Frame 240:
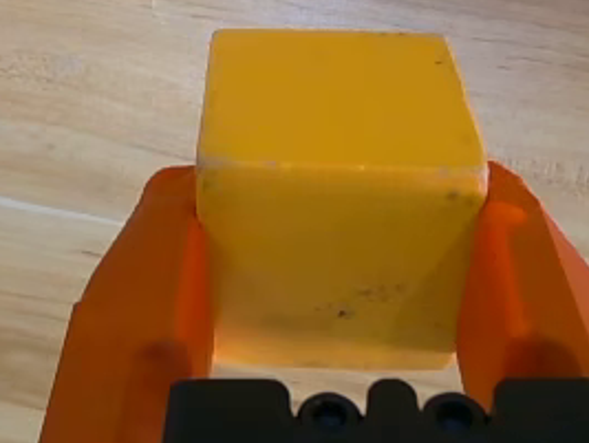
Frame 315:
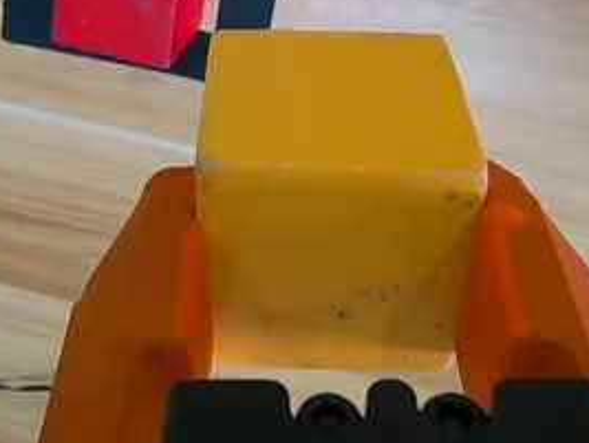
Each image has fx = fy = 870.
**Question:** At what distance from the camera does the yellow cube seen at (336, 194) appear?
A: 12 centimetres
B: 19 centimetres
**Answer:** A

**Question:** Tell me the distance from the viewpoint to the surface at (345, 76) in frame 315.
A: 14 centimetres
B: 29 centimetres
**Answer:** A

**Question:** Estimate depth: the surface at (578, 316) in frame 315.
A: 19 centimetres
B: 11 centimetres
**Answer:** B

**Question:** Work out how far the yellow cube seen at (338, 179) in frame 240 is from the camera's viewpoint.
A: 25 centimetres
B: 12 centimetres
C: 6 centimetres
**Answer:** B

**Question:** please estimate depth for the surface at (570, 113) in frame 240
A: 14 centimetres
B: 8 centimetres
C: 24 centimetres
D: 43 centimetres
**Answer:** C

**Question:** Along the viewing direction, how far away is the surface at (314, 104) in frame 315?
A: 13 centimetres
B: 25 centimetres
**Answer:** A

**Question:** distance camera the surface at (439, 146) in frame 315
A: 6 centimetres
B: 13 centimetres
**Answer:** B

